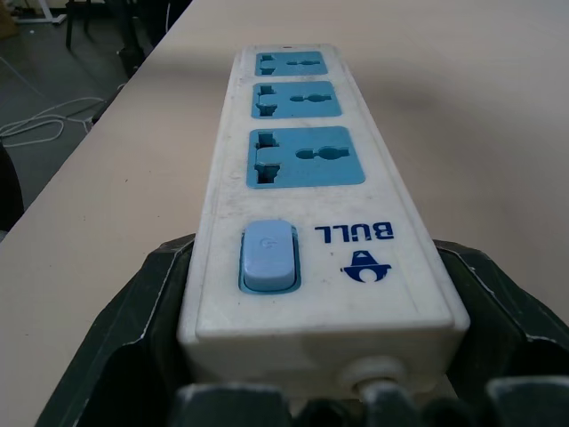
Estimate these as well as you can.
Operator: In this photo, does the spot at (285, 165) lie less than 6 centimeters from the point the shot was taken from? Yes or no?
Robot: No
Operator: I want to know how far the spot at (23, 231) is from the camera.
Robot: 13.6 centimeters
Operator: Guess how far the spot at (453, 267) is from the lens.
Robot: 7.2 centimeters
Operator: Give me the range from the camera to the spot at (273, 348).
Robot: 6.2 centimeters
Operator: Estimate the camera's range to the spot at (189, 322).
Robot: 6.2 centimeters
